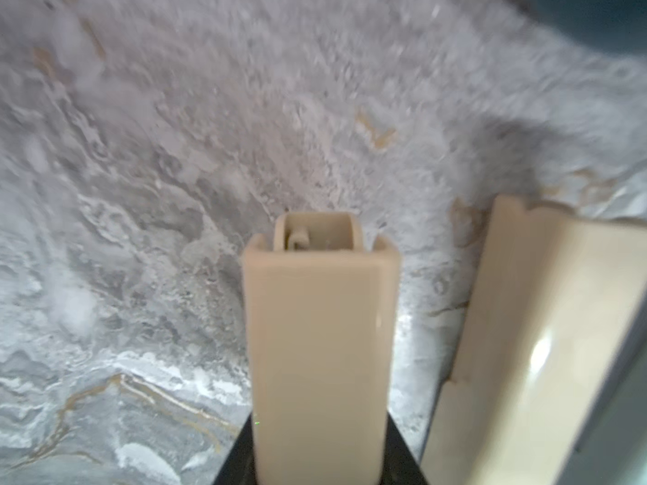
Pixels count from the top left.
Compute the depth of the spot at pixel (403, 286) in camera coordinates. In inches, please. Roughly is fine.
4 in
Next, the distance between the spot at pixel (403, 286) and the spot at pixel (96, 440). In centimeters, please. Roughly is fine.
13 cm
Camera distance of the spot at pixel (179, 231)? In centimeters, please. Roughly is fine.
10 cm
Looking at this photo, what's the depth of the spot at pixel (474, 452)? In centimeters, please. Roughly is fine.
10 cm
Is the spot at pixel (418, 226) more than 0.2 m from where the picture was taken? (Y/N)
N
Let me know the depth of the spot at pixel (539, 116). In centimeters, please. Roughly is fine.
10 cm
